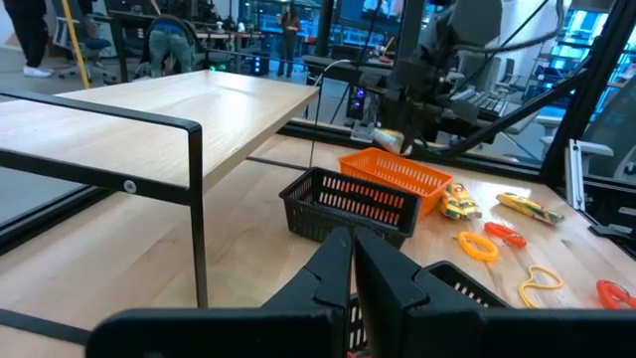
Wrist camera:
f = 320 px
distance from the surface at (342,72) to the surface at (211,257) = 940 mm.
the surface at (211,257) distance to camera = 346 mm.
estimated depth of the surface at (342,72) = 1137 mm.
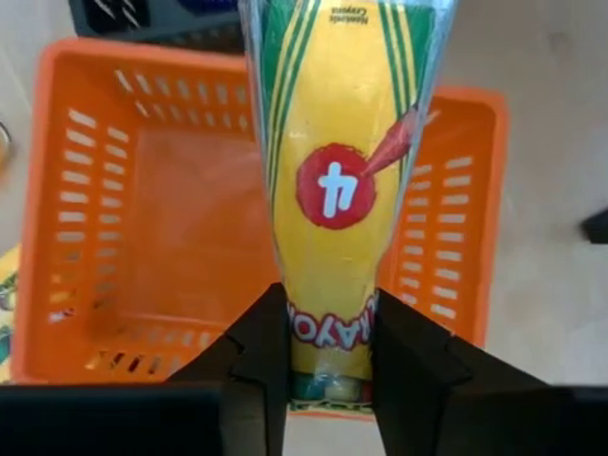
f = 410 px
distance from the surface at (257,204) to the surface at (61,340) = 93 mm.
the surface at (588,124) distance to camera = 201 mm.
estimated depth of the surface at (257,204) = 183 mm.
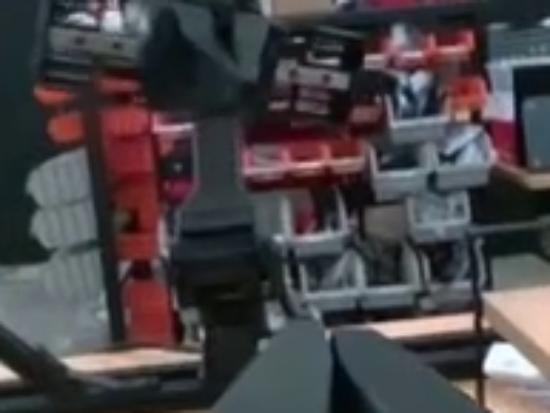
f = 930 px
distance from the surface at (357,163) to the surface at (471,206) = 317 mm.
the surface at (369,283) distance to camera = 2420 mm.
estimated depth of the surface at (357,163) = 2375 mm.
